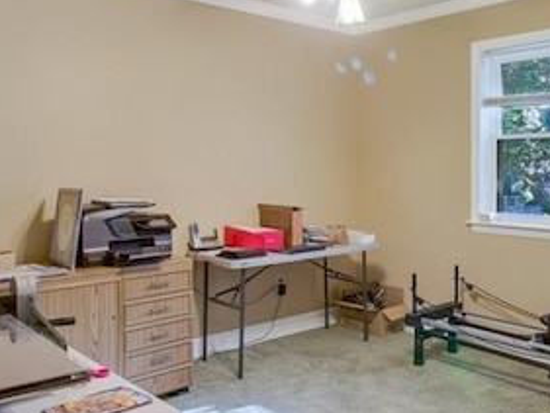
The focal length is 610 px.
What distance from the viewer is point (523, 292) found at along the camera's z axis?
13.1 ft

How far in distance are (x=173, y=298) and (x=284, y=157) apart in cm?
159

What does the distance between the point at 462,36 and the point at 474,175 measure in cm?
103

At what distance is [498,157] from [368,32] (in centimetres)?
162

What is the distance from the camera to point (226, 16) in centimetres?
453

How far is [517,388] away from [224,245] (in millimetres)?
2145

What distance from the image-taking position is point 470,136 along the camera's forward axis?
14.2 feet

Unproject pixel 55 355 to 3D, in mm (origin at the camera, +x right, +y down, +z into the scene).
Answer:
(-431, 303, 1339)

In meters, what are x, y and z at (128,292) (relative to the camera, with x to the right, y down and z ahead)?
(-0.79, 0.48, 3.61)

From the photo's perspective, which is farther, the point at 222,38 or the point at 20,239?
the point at 222,38

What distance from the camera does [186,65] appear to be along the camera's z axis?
4374 mm

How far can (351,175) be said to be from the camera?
5281mm

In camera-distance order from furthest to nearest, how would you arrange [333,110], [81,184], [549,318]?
1. [333,110]
2. [81,184]
3. [549,318]

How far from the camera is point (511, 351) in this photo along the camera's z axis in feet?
11.5

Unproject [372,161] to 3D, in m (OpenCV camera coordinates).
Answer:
(0.85, -0.38, 5.16)

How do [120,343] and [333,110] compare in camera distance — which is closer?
[120,343]

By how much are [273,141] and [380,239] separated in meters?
1.22

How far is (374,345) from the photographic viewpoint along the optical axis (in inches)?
176

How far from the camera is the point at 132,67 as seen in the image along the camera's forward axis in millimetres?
4152

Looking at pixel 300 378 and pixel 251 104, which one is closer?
pixel 300 378

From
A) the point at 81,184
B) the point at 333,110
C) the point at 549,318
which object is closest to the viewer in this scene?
the point at 549,318

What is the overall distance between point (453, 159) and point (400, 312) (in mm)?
1296

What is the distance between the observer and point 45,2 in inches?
151
